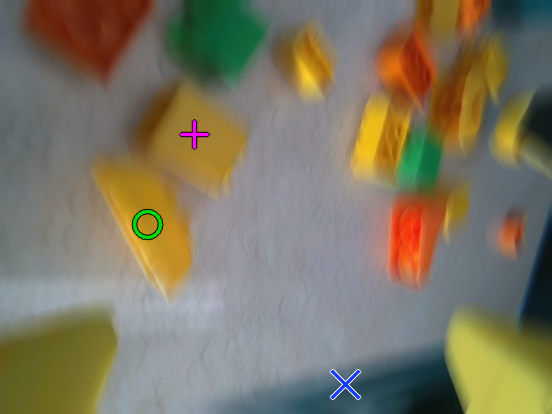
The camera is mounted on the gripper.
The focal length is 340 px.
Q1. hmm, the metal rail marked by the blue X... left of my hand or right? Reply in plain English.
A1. Relative to the end effector, the metal rail marked by the blue X falls on the right.

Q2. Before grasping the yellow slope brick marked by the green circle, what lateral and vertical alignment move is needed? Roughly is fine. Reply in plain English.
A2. The sideways and vertical offset from the gripper's axis to the yellow slope brick marked by the green circle is 57 millimetres left and 2 millimetres up.

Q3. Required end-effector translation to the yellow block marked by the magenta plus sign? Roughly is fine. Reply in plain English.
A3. Seen from the gripper's frame, the fingertips reach the yellow block marked by the magenta plus sign by moving 38 millimetres left, 35 millimetres up and 76 millimetres forward.

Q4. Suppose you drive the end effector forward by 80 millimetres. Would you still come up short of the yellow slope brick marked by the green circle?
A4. no

